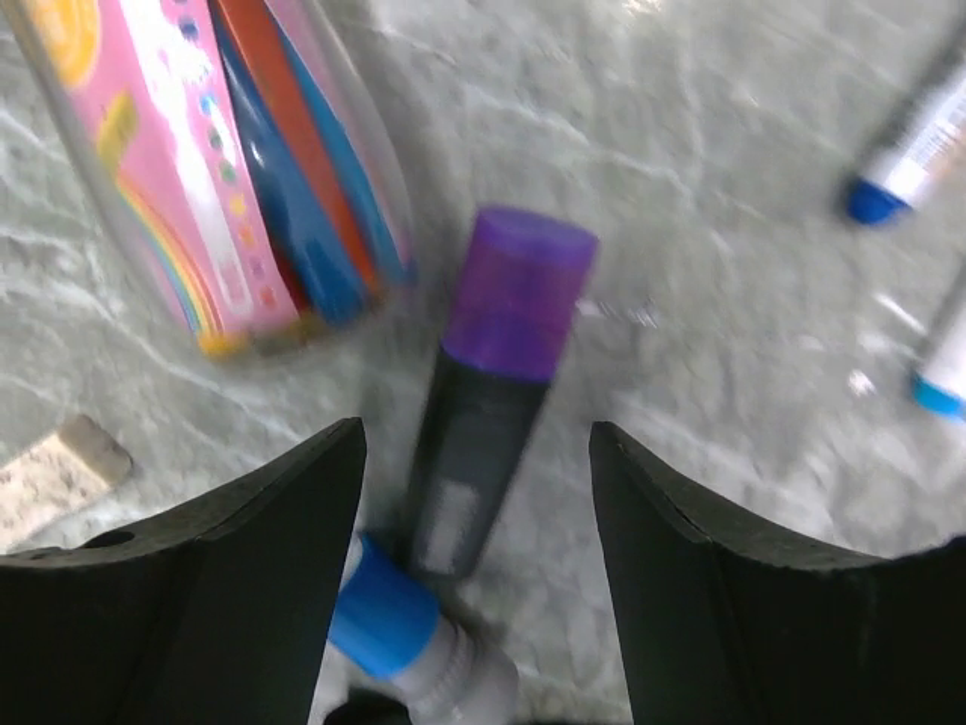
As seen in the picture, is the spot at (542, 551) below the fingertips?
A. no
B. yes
B
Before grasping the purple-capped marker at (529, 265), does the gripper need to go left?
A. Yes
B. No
B
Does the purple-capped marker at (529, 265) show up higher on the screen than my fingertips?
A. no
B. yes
B
